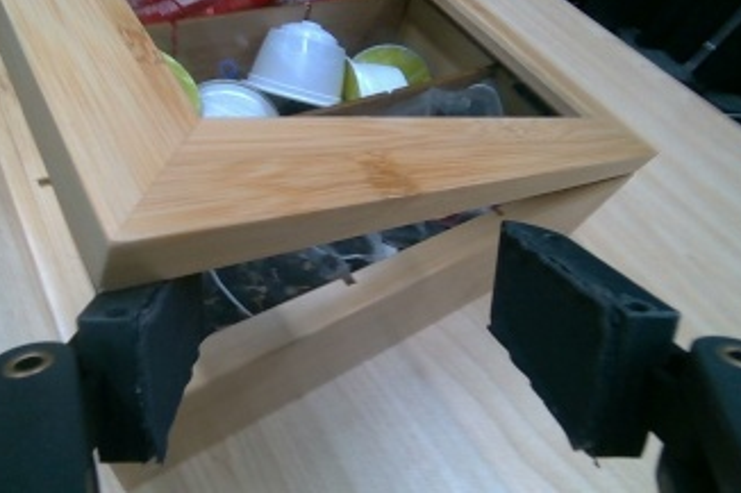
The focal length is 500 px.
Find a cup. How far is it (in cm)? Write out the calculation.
Pixel: (301, 55)
Opposite edges: (260, 49), (344, 72)
Span in the image = √((344 − 260)² + (72 − 49)²) = 87 px
Real span ≈ 4.0 cm
Distance from the camera = focal length × real span ÷ span in the image = 500 × 4.0 ÷ 87 = 23.0 cm
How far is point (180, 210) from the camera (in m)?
0.076
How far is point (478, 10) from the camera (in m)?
0.258
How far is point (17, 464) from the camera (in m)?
0.049
